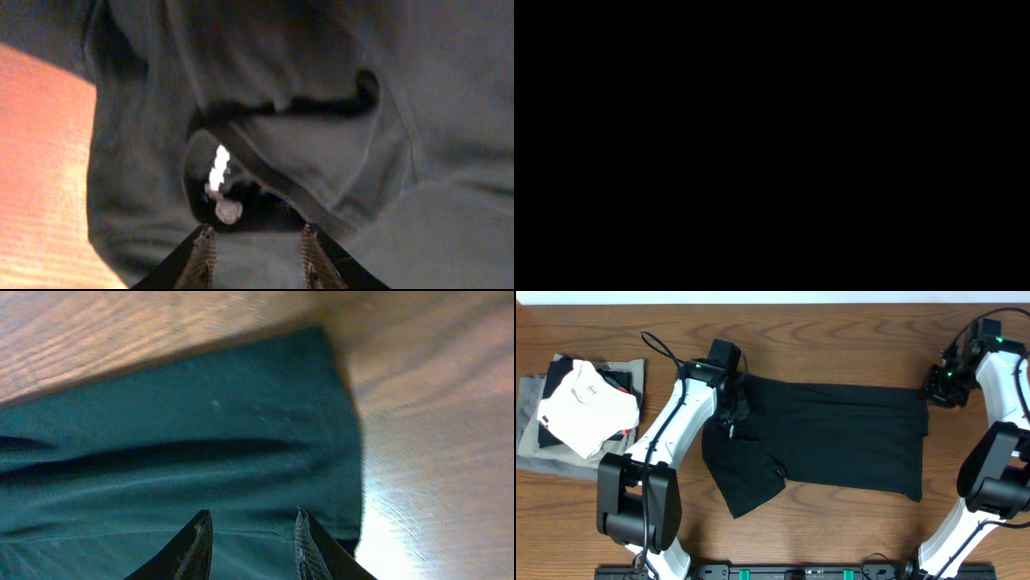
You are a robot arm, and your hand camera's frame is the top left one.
Q1. What forward distance along the gripper's pointing direction separates the fingertips from the collar @ column 273, row 173, in millimeters?
A1. 75 millimeters.

Q2. does the gripper's pointing line pass within 10 millimeters of the collar @ column 273, row 173
Reply YES or NO.
A2. NO.

